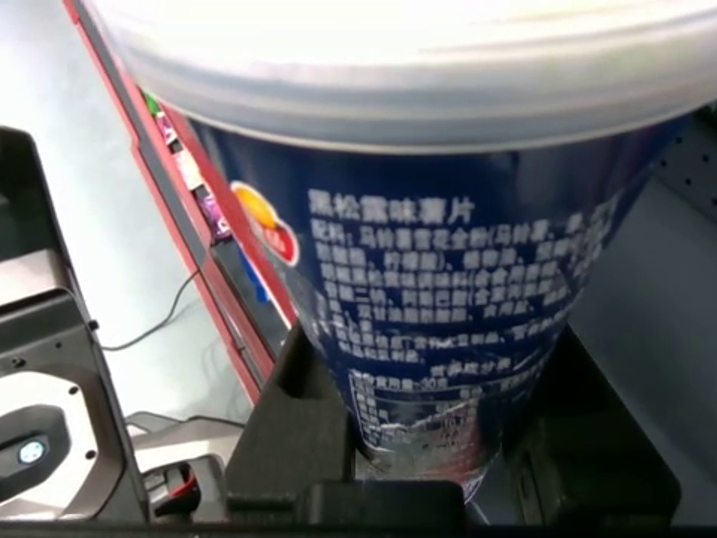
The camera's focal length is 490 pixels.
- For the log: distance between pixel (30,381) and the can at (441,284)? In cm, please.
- 46.8 cm.
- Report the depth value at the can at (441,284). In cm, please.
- 5.1 cm.
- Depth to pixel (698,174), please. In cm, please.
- 32.8 cm.
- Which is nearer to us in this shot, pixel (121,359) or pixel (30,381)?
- Pixel (30,381).
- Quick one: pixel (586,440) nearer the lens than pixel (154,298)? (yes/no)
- Yes.
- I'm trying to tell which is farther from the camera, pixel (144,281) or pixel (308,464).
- Pixel (144,281).
